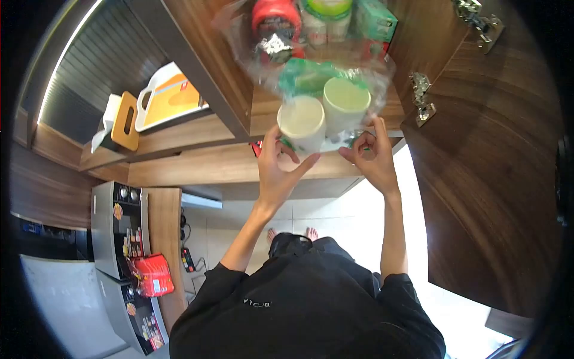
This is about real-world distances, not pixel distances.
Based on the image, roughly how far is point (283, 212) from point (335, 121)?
1.29m

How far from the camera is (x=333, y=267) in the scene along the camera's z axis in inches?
17.33

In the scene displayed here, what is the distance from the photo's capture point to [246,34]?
11.75 inches

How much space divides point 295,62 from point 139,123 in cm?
52.7

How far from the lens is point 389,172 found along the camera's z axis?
0.28 metres

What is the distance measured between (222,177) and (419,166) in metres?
0.81

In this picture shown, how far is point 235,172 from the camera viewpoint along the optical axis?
850 mm

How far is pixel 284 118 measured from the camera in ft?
0.86

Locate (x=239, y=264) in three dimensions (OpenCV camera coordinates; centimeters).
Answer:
(-10.8, 18.4, 35.0)

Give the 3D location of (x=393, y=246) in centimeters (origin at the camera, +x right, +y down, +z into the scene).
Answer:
(21.4, 14.0, 31.8)

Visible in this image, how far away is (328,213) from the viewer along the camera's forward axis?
1.53m

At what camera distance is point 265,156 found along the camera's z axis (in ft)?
0.97

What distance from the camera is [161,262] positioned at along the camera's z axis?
70.0 cm

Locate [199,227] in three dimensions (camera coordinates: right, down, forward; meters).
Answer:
(-0.862, 0.464, 1.542)

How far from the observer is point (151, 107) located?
0.50 metres

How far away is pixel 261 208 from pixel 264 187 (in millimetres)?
39

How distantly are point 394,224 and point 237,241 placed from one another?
0.31m

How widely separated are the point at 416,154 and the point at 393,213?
0.427 ft
